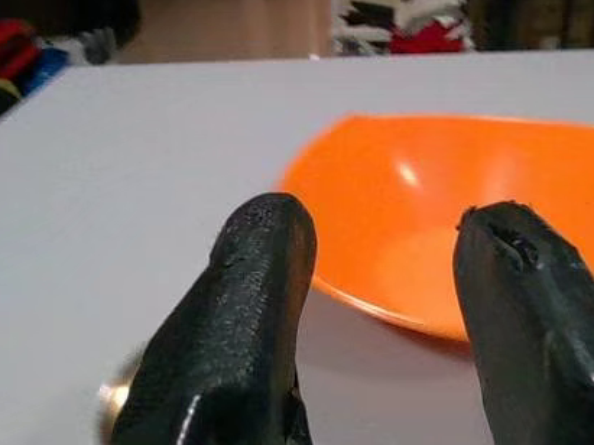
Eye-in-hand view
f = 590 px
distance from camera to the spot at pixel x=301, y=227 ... 8.9 cm
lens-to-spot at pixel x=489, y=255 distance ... 8.2 cm
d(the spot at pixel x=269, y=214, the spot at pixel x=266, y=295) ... 2.0 cm
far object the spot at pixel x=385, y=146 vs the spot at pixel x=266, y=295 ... the spot at pixel x=385, y=146
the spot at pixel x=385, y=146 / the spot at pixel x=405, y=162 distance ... 1.5 cm
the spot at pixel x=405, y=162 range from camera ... 34.3 cm
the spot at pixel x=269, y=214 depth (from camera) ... 8.8 cm
